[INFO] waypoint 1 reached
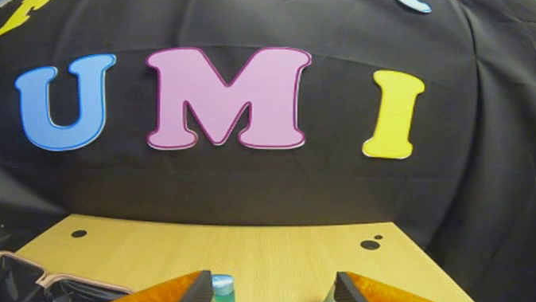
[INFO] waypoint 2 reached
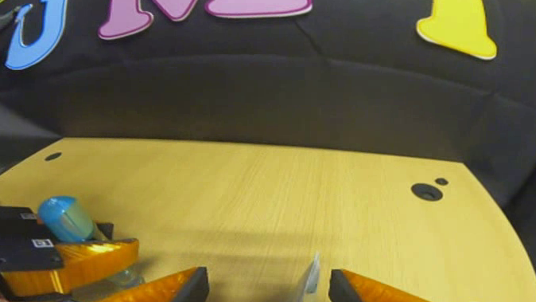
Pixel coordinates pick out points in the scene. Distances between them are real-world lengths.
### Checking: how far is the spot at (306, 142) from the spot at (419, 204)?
approx. 261 millimeters

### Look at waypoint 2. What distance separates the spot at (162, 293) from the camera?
approx. 93 millimeters

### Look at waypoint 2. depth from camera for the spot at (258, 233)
approx. 255 millimeters

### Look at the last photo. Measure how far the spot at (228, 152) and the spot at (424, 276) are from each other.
approx. 386 millimeters

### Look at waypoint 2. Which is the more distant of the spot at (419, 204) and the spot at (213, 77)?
the spot at (213, 77)

